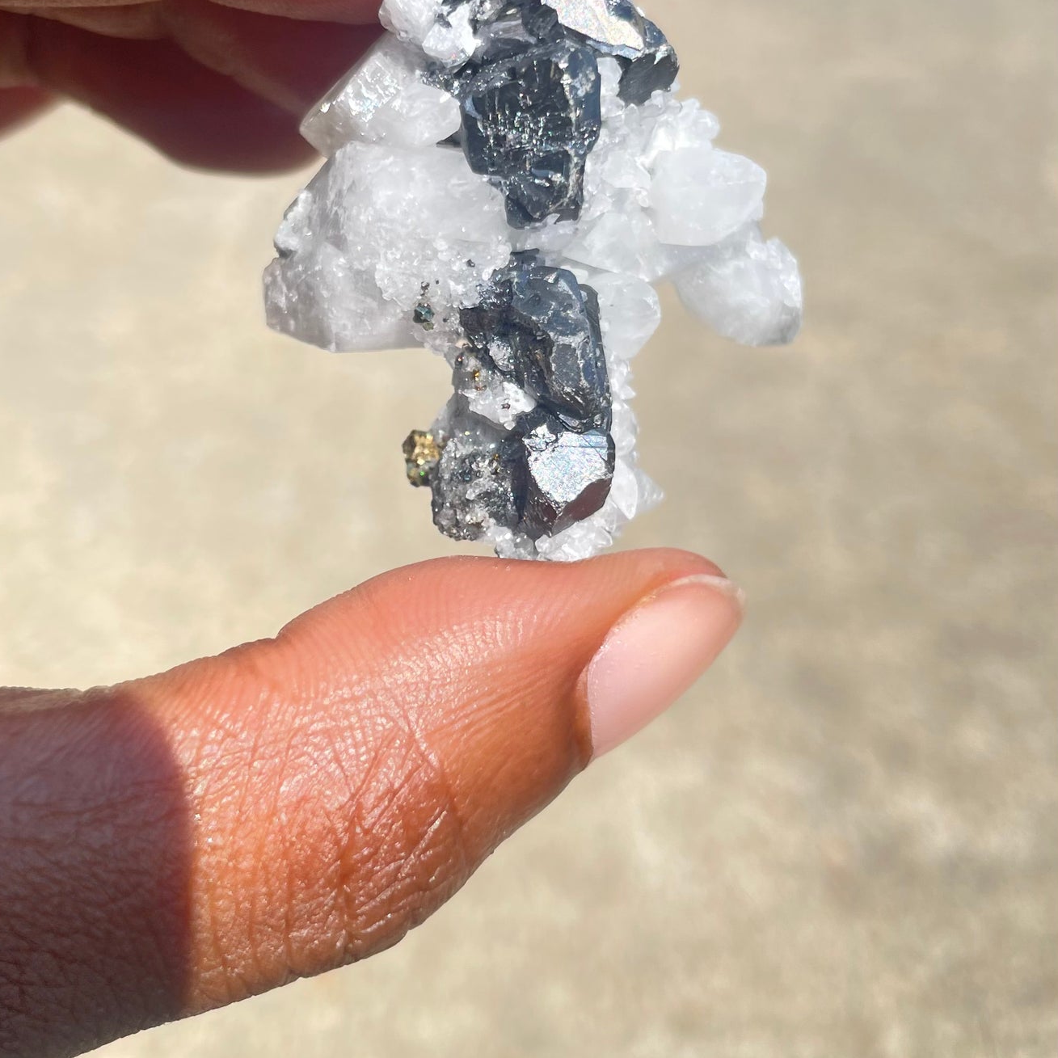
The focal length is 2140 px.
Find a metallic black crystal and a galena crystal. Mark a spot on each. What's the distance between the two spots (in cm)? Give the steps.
Metallic black crystal: at (558, 418), depth ≈ 13.3 cm
Galena crystal: at (522, 242), depth ≈ 13.6 cm
Difference across the image ≈ 1.1 cm
Depth difference = 13.6 − 13.3 = 0.3 cm
Straight-line distance = √(difference across the image² + depth difference²) = √(1.1² + 0.3²) = 1.1 cm
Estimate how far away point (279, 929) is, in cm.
11.9
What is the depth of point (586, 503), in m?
0.132
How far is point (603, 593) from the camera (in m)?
0.124
